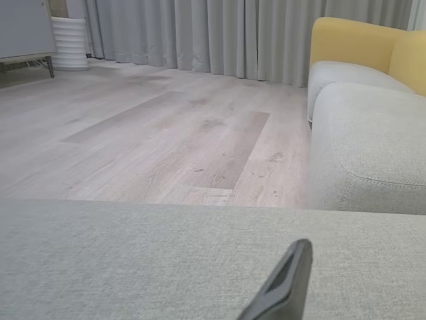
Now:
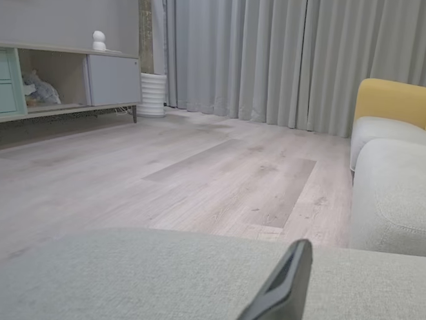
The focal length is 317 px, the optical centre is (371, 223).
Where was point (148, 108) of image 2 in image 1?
[66, 59]
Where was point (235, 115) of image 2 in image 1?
[174, 65]
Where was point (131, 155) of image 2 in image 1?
[47, 114]
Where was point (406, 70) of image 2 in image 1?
[365, 8]
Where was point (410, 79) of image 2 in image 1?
[369, 18]
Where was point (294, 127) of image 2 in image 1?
[243, 76]
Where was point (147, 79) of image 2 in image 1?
[60, 24]
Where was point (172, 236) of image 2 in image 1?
[28, 208]
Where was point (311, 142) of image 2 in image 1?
[264, 93]
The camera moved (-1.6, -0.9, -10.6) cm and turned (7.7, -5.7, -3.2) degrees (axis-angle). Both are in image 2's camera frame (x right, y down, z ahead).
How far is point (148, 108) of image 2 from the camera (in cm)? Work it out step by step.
In image 1: (66, 59)
Lens distortion: too large to triangulate
Estimated depth ≈ 260.2 cm
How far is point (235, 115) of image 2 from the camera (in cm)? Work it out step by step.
In image 1: (174, 65)
Lens distortion: too large to triangulate
Estimated depth ≈ 337.6 cm
